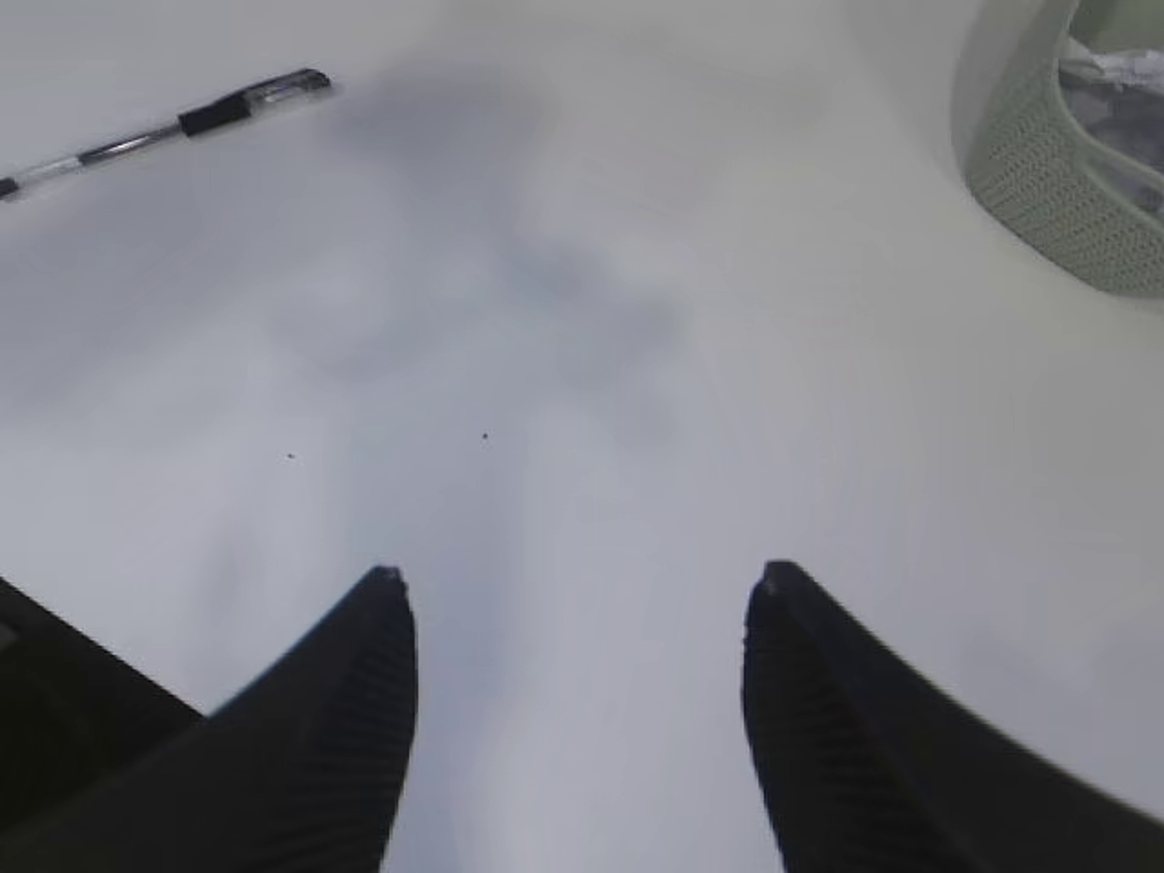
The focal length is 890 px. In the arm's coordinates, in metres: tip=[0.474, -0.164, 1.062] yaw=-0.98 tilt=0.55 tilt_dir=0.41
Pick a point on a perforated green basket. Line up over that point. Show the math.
Perforated green basket: pixel (1037, 168)
Spot straight below the gripper: (500, 528)
Error right in the image ≈ 0.237 m
Error up in the image ≈ 0.156 m
Image right, in the arm's axes = (cos(yaw), sin(yaw)) = (cos(-0.98), sin(-0.98)) = (0.557, -0.830)
Image up, in the arm's axes = (-sin(yaw), cos(yaw)) = (0.830, 0.557)
Move = error right × image right + error up × image up = 0.237 × (0.557, -0.830) + 0.156 × (0.830, 0.557) = (0.261, -0.110) m
New position = tip + move = (0.474, -0.164) + (0.261, -0.110) = (0.735, -0.274) m
Length of the move = √(0.261² + (-0.110)²) = 0.283 m
Already lined up (within 0.02 m)? 0.283 ≥ 0.02, so no
